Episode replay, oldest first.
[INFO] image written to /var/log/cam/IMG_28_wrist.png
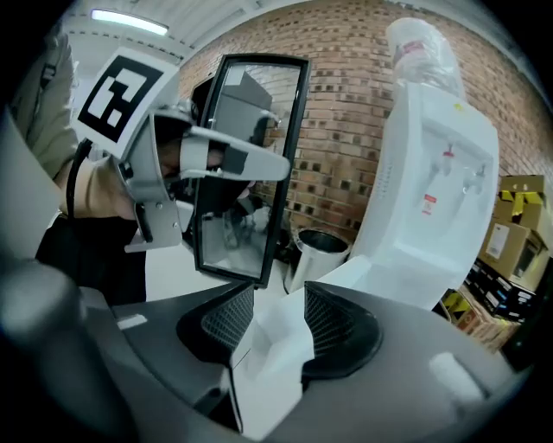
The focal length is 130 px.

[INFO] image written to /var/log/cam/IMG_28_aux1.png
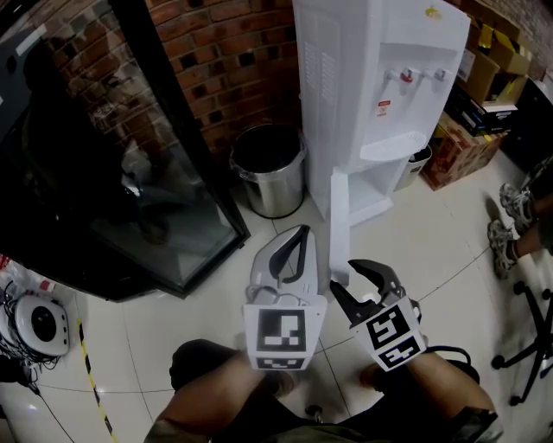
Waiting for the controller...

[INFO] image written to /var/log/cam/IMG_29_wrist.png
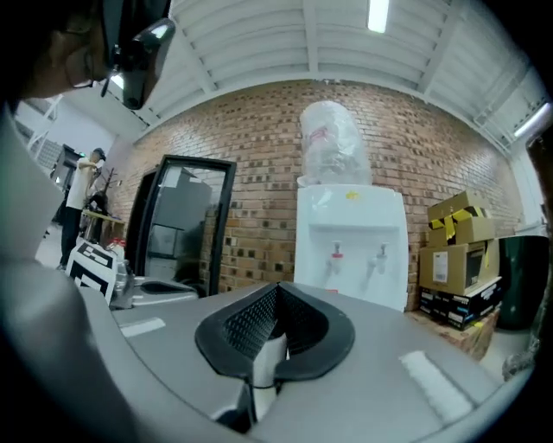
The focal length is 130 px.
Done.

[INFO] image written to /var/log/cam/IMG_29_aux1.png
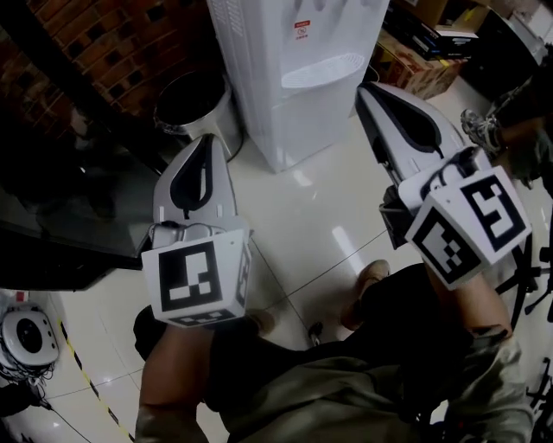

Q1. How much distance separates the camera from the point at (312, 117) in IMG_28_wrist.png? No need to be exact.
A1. Approximately 0.60 meters

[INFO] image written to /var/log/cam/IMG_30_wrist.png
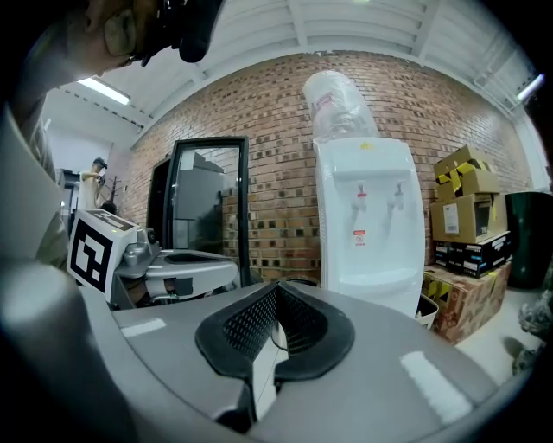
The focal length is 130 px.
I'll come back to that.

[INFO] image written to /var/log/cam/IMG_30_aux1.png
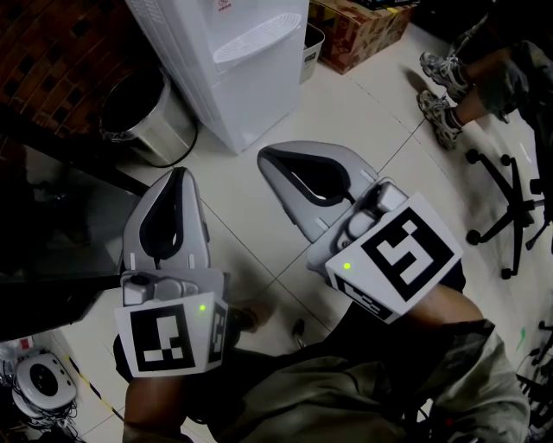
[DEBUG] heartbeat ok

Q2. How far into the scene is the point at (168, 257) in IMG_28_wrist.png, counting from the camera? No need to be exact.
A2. Approximately 0.62 meters

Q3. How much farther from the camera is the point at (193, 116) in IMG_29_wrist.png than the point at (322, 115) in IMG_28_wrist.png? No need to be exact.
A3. 0.69 meters

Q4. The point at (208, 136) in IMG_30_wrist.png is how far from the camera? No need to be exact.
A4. Approximately 1.00 meters

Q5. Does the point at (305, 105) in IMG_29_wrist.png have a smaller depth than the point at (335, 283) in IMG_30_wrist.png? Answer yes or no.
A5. No

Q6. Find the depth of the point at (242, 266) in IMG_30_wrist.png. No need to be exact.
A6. Approximately 0.50 meters

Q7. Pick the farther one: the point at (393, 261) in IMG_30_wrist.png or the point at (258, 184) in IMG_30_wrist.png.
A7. The point at (258, 184) in IMG_30_wrist.png

